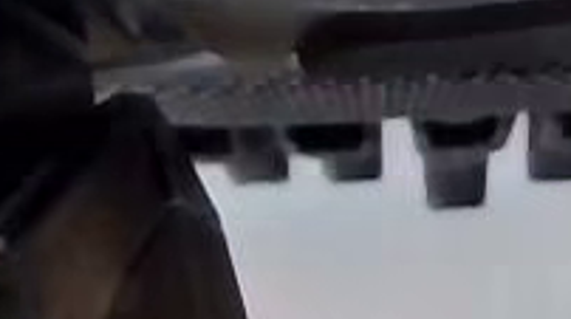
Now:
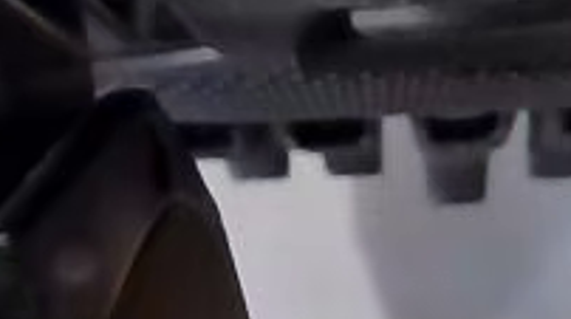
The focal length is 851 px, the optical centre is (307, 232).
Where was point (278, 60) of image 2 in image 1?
on the gripper
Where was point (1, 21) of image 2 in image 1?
on the gripper
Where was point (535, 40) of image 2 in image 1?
on the gripper
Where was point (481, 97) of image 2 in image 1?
on the gripper
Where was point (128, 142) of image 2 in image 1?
on the gripper
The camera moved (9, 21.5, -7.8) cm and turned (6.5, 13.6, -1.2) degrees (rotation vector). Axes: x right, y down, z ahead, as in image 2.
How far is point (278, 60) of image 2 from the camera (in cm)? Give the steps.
Same point in image 1: it moves with the camera, so can't triangulate
Depth by eye ≈ 8.3 cm
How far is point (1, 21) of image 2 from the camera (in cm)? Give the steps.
Same point in image 1: it moves with the camera, so can't triangulate
Depth by eye ≈ 7.4 cm
